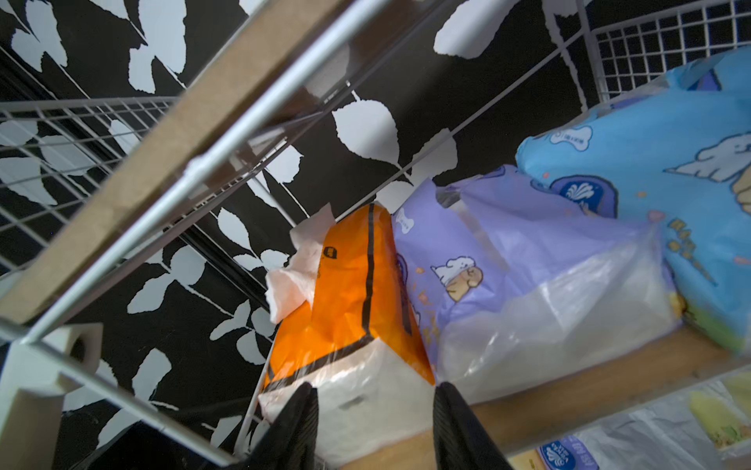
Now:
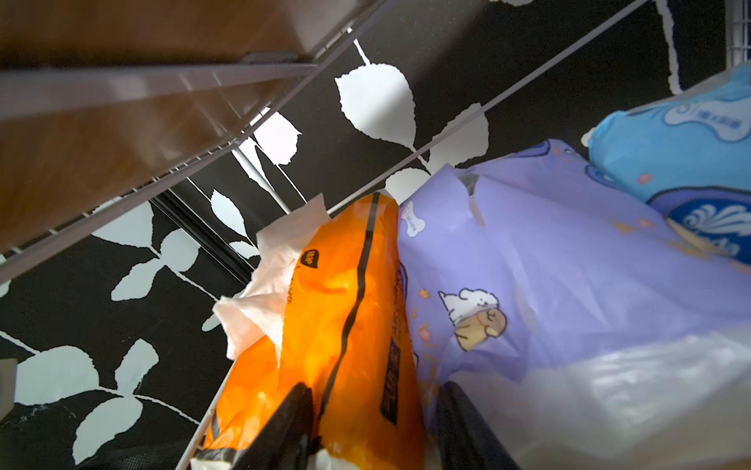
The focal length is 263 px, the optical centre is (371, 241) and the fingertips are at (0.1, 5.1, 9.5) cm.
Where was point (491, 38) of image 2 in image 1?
[452, 81]
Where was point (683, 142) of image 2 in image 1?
[560, 152]
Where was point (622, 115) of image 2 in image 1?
[531, 139]
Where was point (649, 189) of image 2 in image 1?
[549, 181]
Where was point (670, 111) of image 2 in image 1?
[552, 135]
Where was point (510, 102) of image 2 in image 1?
[470, 127]
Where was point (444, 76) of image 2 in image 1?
[420, 109]
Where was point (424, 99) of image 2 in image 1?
[406, 127]
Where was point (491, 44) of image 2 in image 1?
[453, 86]
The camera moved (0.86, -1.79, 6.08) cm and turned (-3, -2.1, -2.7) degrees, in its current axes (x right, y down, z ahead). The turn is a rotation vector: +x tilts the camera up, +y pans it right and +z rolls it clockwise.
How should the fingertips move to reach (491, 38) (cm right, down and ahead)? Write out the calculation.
Same point in image 1: (452, 81)
Lens distortion: small
Corrected for the turn = (452, 81) rotated by (3, 2.1, 2.7) degrees = (474, 64)
Disparity in y = 64 − 38 = 26 px
Pixels from centre = 64 − 241 = -177 px
Depth = (focal length × move down − pixels from centre × move ahead) ÷ disparity = (263 × (-1.79) − (-177) × 6.08) ÷ 26 = (-470.77 − (-1076.16)) ÷ 26 = 605.39 ÷ 26 = 23.3 cm
Right of the camera ≈ 10.7 cm
Down from the camera ≈ -16.8 cm
From the fingertips = (right, down, depth) − fingertips = (10.7, -16.8, 23.3) − (0.1, 5.1, 9.5) = (10.6, -21.9, 13.8) cm
Would the fingertips close on that exact spot? no
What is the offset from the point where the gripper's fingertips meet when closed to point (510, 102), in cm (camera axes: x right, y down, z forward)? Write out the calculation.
Same point in image 1: (470, 127)
Lens distortion: small
Corrected for the turn = (470, 127) rotated by (3, 2.1, 2.7) degrees = (490, 114)
Disparity in x = 490 − 510 = -20 px
Pixels from centre = 490 − 371 = 119 px
Depth = (focal length × move right − pixels from centre × move ahead) ÷ disparity = (263 × 0.86 − 119 × 6.08) ÷ (-20) = (226.18 − 723.52) ÷ (-20) = -497.34 ÷ (-20) = 24.9 cm
Right of the camera ≈ 13.2 cm
Down from the camera ≈ -12.3 cm
From the fingertips = (right, down, depth) − fingertips = (13.2, -12.3, 24.9) − (0.1, 5.1, 9.5) = (13.1, -17.4, 15.4) cm
Would the fingertips close on that exact spot? no
